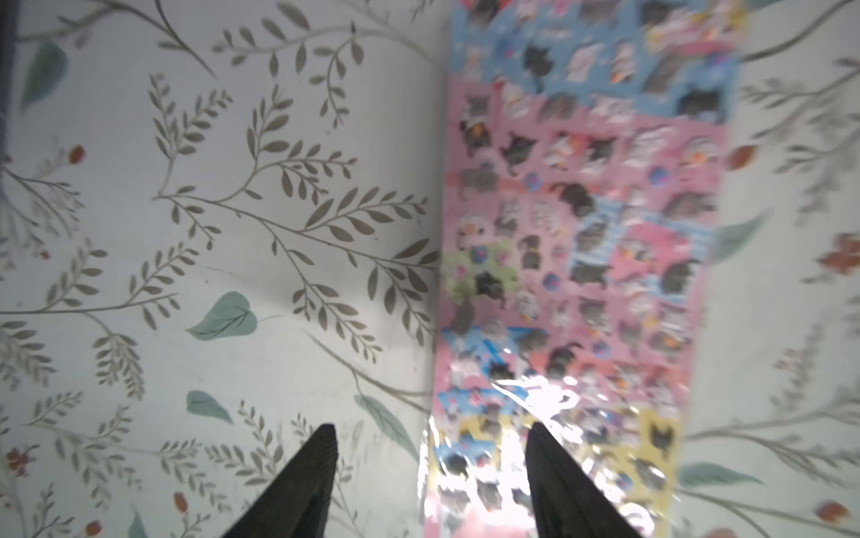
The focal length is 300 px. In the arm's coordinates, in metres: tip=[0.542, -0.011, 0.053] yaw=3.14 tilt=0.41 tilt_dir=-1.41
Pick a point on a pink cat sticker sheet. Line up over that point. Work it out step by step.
Pink cat sticker sheet: pixel (592, 88)
Where the gripper would land: (434, 397)
Error right in the picture ≈ 0.057 m
Error up in the picture ≈ 0.108 m
Picture right, in the arm's axes = (cos(yaw), sin(yaw)) = (cos(3.14), sin(3.14)) = (-1.000, 0.002)
Picture up, in the arm's axes = (-sin(yaw), cos(yaw)) = (-0.002, -1.000)
Move = error right · picture right + error up · picture up = 0.057 · (-1.000, 0.002) + 0.108 · (-0.002, -1.000) = (-0.057, -0.108) m
New position = tip + move = (0.542, -0.011) + (-0.057, -0.108) = (0.485, -0.119) m
Length of the move = √((-0.057)² + (-0.108)²) = 0.122 m
Lined up before moving (within 0.02 m)? 0.122 ≥ 0.02, so no
